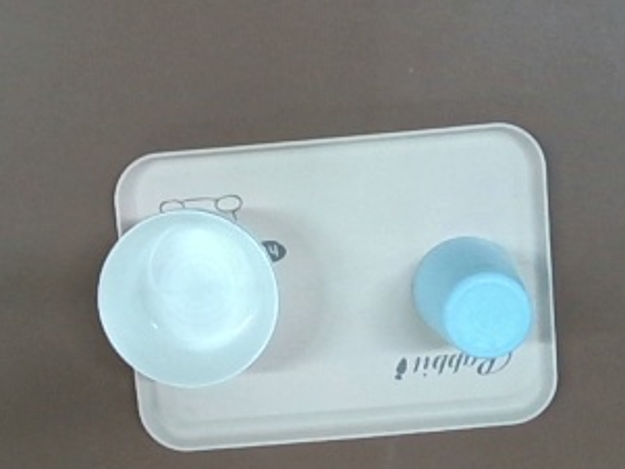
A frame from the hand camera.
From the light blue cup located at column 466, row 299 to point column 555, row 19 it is 216 mm.
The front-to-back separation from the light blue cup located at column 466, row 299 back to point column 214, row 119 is 77 mm.
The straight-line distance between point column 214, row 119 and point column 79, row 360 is 205 mm.
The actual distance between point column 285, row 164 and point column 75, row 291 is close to 180 mm.
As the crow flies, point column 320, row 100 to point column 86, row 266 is 209 mm.
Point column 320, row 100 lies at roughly 569 mm from the camera.
